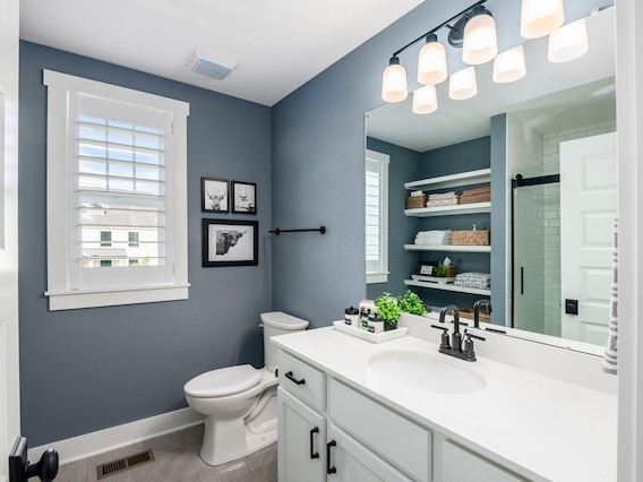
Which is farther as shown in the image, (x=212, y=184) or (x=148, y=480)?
(x=212, y=184)

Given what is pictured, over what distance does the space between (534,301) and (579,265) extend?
0.67 ft

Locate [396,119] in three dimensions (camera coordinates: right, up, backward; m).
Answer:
(0.41, 0.67, -1.89)

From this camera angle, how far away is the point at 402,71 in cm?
174

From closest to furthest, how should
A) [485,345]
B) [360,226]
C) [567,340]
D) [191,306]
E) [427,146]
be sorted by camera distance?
[567,340], [485,345], [427,146], [360,226], [191,306]

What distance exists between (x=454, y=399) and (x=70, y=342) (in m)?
2.30

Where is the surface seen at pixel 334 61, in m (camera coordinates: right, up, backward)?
(0.09, 1.19, -2.28)

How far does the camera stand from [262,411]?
2.39m

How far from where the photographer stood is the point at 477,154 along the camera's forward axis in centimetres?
153

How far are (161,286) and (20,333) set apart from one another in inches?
31.5

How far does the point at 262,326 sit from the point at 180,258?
0.84 metres

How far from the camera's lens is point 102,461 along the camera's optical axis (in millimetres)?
2137

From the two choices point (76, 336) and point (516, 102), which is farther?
point (76, 336)

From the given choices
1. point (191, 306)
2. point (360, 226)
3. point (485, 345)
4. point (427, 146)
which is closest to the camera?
point (485, 345)

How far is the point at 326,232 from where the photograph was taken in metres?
2.38

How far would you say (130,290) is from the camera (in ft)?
7.66

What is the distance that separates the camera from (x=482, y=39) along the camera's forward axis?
1.39 metres

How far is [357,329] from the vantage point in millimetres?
1797

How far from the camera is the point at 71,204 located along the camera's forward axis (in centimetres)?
216

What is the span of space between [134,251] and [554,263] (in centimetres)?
241

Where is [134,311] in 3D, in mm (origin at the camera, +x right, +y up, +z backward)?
(-1297, -490, -2370)

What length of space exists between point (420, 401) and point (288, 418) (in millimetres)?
835

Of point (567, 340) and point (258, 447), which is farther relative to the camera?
point (258, 447)
